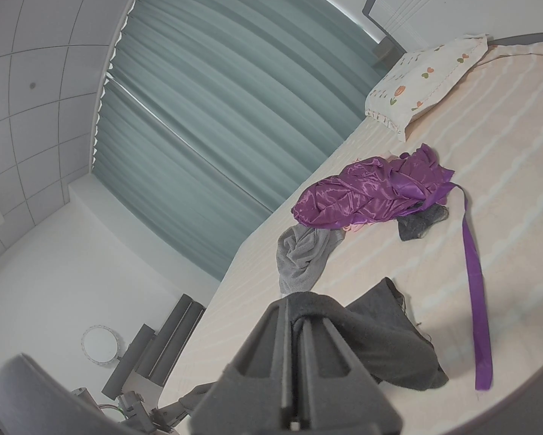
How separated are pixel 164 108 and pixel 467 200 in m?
2.21

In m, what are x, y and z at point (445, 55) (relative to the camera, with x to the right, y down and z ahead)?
(0.522, -0.485, 0.333)

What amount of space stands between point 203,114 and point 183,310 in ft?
7.82

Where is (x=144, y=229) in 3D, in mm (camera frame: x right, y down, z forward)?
(-1889, 204, 2655)

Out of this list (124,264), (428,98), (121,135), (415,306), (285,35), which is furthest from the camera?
(124,264)

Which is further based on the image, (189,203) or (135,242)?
(135,242)

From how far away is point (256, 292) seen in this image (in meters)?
0.75

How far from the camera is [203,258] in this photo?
274.5 centimetres

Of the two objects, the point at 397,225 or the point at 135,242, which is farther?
the point at 135,242

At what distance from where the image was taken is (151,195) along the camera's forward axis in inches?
91.94

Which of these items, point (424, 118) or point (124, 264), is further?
point (124, 264)

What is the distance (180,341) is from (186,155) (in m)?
2.21

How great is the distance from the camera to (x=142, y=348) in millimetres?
1848

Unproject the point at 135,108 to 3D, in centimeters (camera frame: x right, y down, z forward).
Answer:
(-149.4, -113.1, 169.8)

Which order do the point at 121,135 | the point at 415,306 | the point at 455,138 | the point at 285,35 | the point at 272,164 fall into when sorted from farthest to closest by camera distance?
the point at 121,135 > the point at 272,164 > the point at 285,35 > the point at 455,138 > the point at 415,306

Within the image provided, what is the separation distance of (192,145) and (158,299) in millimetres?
2151

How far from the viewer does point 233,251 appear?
247.8cm

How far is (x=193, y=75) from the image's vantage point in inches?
54.74

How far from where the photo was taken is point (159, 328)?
2.32m

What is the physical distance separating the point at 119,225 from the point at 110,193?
58.4 centimetres

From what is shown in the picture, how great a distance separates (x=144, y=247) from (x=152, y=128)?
1.64 meters

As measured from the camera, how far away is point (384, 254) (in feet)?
1.07

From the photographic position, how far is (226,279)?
1357 mm
